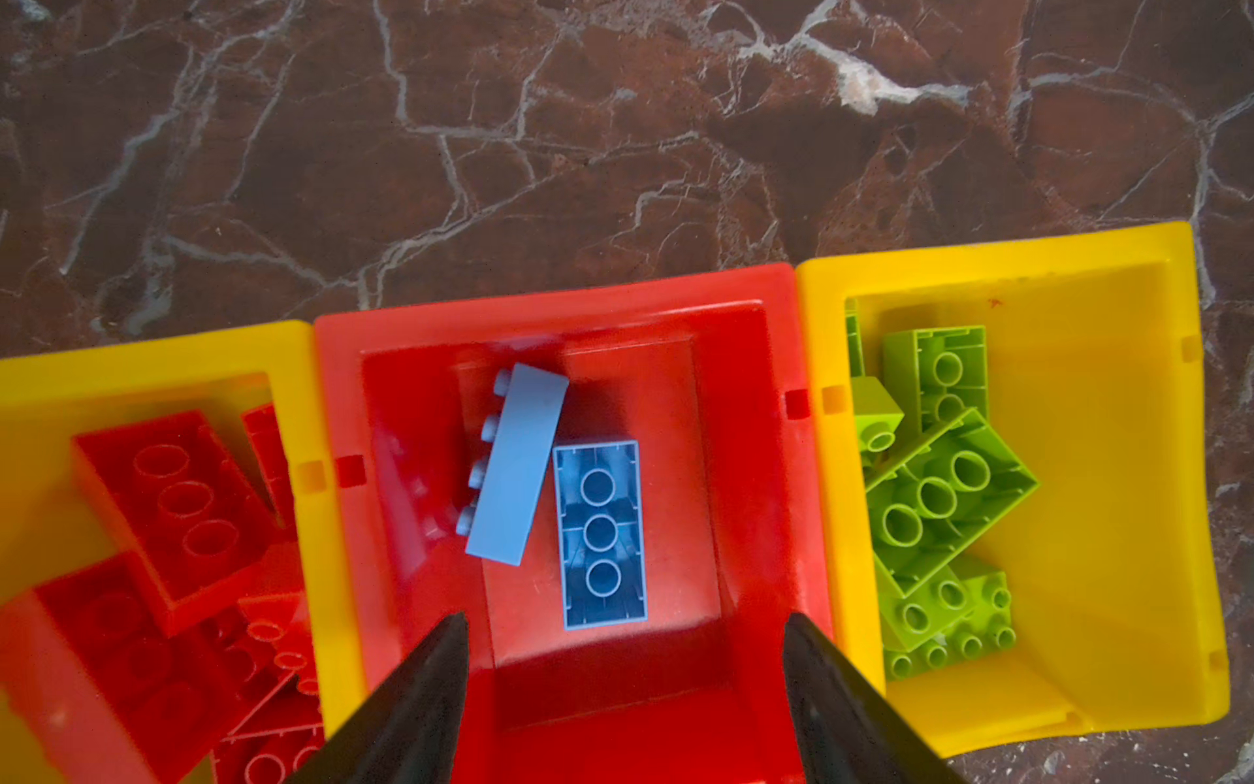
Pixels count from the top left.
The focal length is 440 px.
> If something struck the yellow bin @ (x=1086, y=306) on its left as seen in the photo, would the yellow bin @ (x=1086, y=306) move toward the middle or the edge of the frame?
The edge
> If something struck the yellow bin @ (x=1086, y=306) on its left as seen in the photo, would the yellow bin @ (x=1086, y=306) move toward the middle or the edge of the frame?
The edge
